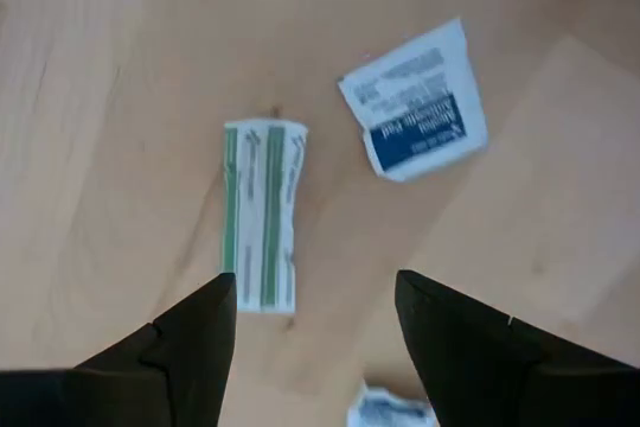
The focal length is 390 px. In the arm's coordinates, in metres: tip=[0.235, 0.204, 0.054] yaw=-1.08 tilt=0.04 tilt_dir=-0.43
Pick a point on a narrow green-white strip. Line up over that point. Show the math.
Narrow green-white strip: pixel (264, 216)
Where the gripper would land: (298, 218)
Offset right in the image ≈ -0.014 m
Offset up in the image ≈ 0.001 m
Image right, in the arm's axes = (cos(yaw), sin(yaw)) = (cos(-1.08), sin(-1.08)) = (0.471, -0.882)
Image up, in the arm's axes = (-sin(yaw), cos(yaw)) = (0.882, 0.471)
Move = offset right × image right + offset up × image up = -0.014 × (0.471, -0.882) + 0.001 × (0.882, 0.471) = (-0.006, 0.013) m
Goal = tip + move = (0.235, 0.204) + (-0.006, 0.013) = (0.229, 0.217) m
Length of the move = √((-0.006)² + 0.013²) = 0.014 m
Lined up to begin with (within 0.02 m)? 0.014 < 0.02, so yes
